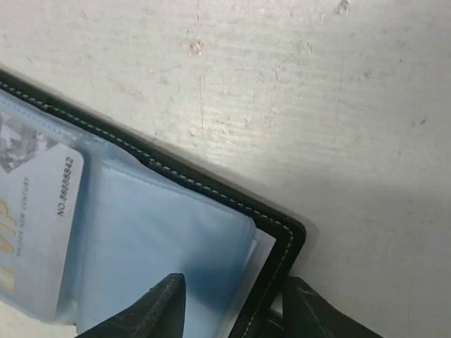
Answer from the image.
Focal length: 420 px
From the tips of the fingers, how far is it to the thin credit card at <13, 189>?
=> Distance is 9.1cm.
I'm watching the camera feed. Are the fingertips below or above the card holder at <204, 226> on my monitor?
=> The fingertips appear below the card holder at <204, 226> in the photo.
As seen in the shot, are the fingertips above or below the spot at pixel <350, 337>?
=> The fingertips appear above the spot at pixel <350, 337> in the shot.
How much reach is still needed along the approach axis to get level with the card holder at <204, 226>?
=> Roughly 1.0cm.
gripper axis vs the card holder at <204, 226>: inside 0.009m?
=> nope
